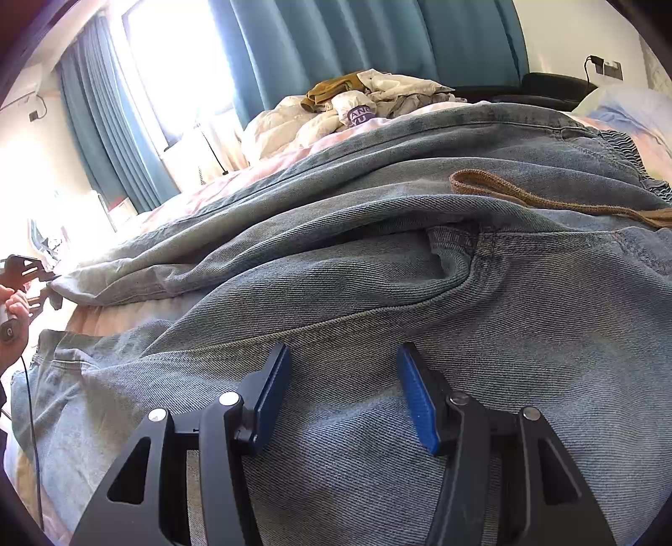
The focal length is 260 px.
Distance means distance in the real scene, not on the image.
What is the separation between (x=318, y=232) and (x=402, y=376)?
9.1cm

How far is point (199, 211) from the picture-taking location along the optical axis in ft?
0.967

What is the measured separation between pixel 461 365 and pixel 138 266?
306mm

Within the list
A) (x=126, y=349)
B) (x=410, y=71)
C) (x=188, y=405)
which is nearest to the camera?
(x=188, y=405)

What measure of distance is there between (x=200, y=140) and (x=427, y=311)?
4.950 ft

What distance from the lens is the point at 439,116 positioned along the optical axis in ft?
0.724

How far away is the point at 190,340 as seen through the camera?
0.124 metres

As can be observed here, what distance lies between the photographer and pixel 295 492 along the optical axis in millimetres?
71

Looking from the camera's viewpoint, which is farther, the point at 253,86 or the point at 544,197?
the point at 253,86

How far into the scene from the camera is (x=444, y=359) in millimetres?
103

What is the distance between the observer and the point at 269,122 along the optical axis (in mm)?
875

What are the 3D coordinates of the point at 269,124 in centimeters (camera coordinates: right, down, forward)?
(-29.5, -64.0, 87.1)

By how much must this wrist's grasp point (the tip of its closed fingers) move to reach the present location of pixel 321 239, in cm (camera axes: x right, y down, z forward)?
(-1.3, -6.1, 1.9)

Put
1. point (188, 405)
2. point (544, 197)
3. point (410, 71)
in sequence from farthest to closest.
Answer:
point (410, 71)
point (544, 197)
point (188, 405)

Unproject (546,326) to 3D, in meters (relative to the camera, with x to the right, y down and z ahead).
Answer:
(0.097, 0.021, 0.093)

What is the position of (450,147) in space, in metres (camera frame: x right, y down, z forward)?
(0.105, -0.130, 0.207)

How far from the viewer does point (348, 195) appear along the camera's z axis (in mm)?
183

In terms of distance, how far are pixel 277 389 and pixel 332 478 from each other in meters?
0.040

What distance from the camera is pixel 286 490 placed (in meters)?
0.072

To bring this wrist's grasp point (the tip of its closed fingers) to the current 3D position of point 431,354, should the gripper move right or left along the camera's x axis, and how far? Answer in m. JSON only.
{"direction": "right", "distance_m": 0.039}

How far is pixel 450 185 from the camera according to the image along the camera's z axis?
16.5 cm

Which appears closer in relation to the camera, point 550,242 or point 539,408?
point 539,408

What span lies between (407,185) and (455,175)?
3.7 centimetres

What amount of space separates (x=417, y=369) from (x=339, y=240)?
0.292 feet

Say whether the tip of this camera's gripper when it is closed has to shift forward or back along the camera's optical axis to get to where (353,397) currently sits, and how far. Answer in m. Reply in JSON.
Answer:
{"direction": "back", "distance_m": 0.027}

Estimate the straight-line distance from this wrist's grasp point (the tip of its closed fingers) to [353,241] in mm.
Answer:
63
